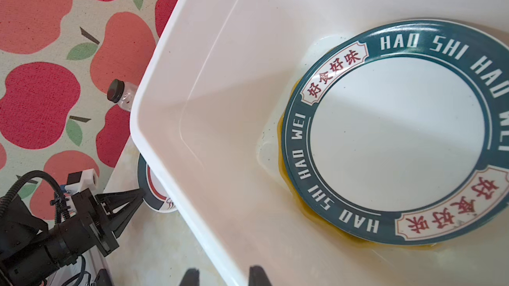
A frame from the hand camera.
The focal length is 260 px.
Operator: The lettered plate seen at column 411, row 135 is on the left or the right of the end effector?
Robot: My answer: right.
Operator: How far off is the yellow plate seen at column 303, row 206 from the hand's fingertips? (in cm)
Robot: roughly 18.5 centimetres
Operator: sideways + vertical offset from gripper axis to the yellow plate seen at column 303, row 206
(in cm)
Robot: Shift 8.2 centimetres right and 8.6 centimetres down.
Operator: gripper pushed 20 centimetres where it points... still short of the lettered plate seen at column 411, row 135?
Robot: nope
